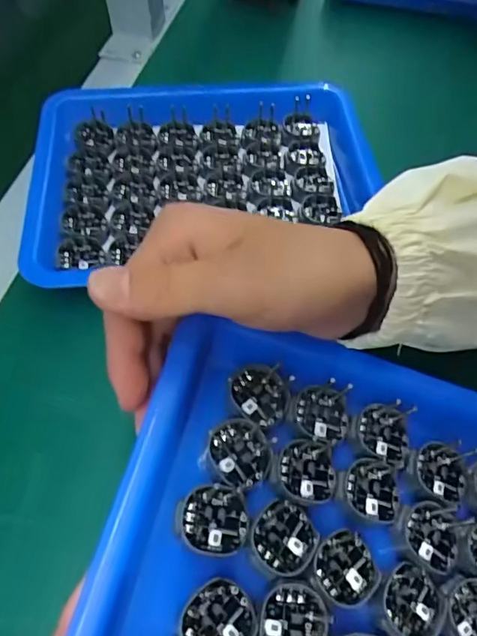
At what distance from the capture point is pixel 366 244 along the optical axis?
19.5cm

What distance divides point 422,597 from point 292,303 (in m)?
0.128

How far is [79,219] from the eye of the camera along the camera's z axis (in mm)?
311

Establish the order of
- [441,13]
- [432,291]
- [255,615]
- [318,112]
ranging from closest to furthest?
[255,615] → [432,291] → [318,112] → [441,13]

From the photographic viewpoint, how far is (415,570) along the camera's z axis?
20.2cm

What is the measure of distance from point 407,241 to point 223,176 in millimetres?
169

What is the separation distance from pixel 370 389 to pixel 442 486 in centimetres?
5.1

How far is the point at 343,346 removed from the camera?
0.226 metres

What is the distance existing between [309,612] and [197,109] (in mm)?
308

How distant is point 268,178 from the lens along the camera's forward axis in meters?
0.337

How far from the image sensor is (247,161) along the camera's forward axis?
0.347 m

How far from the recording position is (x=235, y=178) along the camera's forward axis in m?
0.334

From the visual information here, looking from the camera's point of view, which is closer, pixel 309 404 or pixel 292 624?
pixel 292 624

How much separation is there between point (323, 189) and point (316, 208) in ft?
0.058

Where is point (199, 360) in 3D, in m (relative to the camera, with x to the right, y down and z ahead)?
(-0.017, 0.019, 0.222)

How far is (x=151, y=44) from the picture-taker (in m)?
0.442

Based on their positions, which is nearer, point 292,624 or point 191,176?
point 292,624

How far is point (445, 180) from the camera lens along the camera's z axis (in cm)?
21.8

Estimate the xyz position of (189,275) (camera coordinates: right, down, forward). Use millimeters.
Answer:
(-17, -15, 178)

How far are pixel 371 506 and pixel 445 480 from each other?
0.041 metres

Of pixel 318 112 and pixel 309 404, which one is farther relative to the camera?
pixel 318 112

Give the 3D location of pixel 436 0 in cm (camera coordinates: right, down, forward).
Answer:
(18.5, -29.6, 47.0)

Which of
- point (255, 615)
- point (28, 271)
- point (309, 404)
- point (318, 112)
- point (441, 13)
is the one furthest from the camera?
point (441, 13)
